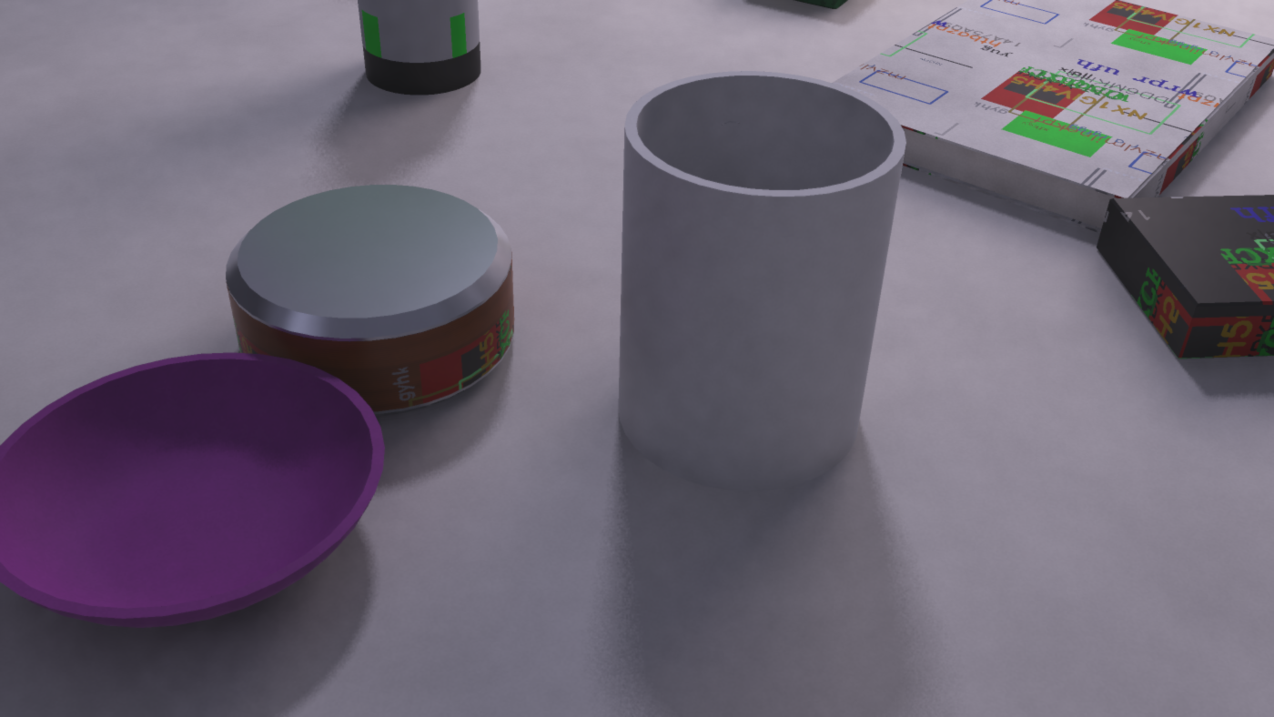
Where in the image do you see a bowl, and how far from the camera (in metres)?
(184, 488), 0.335 metres

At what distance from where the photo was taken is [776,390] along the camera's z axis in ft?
1.068

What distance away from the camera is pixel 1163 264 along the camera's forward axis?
0.408 metres

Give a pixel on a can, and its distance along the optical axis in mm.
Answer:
[378,291], 358 mm

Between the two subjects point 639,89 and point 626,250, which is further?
point 639,89

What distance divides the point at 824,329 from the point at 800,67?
0.293m

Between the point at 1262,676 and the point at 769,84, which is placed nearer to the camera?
the point at 1262,676

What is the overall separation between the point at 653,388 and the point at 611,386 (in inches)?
1.77

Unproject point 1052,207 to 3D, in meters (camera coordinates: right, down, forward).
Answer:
(0.157, -0.057, 0.474)

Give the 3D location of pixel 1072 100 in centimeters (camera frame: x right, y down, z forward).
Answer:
(18.0, -10.7, 51.9)

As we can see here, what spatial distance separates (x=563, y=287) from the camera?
426 mm

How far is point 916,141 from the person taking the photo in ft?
1.633

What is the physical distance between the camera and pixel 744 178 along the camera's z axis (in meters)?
0.365

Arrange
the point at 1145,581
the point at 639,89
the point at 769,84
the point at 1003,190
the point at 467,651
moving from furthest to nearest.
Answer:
1. the point at 639,89
2. the point at 1003,190
3. the point at 769,84
4. the point at 1145,581
5. the point at 467,651

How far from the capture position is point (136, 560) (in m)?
0.314

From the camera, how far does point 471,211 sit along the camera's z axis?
39.6 cm

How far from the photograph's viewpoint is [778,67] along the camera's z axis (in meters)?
0.580

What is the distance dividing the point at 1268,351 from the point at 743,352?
19.4 cm

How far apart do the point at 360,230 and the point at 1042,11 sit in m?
0.375
